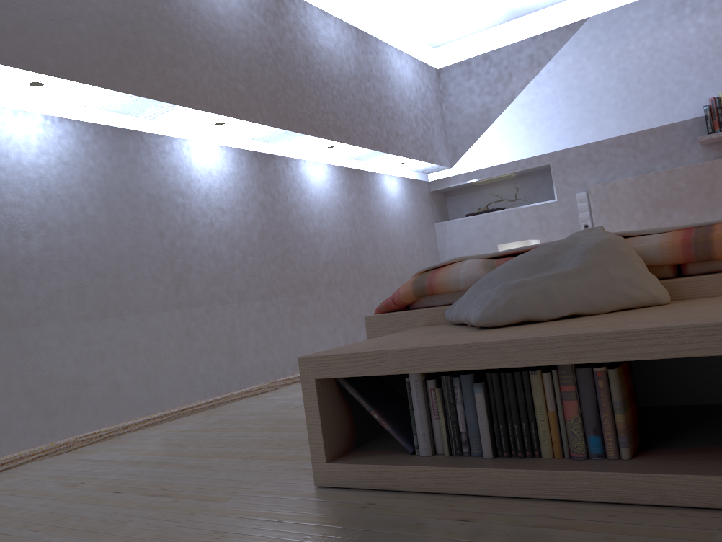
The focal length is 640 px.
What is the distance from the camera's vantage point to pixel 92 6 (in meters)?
2.51

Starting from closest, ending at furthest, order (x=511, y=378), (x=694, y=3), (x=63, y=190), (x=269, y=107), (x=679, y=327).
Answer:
(x=679, y=327) → (x=511, y=378) → (x=63, y=190) → (x=269, y=107) → (x=694, y=3)

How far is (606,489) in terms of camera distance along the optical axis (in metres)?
1.14

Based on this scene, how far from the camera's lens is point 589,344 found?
1.15 metres

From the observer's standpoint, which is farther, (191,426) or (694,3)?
(694,3)

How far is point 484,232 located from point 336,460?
152 inches

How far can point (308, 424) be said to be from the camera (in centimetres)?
150

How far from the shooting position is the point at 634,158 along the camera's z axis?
14.8 feet

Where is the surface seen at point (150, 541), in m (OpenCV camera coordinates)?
(-0.42, 0.54, 1.27)

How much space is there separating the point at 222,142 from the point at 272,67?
1.61ft

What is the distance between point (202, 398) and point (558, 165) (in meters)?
3.17

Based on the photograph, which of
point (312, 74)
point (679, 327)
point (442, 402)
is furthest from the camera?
point (312, 74)

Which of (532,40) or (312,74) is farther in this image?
(532,40)

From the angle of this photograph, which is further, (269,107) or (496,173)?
(496,173)

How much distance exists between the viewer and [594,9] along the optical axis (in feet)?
15.1

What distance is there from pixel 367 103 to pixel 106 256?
7.17 ft

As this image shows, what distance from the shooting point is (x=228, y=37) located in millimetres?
3163

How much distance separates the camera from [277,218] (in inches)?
143

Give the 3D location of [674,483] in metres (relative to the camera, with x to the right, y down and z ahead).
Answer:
(0.53, 0.36, 1.08)

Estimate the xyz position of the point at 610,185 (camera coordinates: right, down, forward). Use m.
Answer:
(1.75, -0.60, 4.49)

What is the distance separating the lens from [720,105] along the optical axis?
4058 mm

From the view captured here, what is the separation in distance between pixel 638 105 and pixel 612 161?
414 millimetres

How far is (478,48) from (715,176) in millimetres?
2019
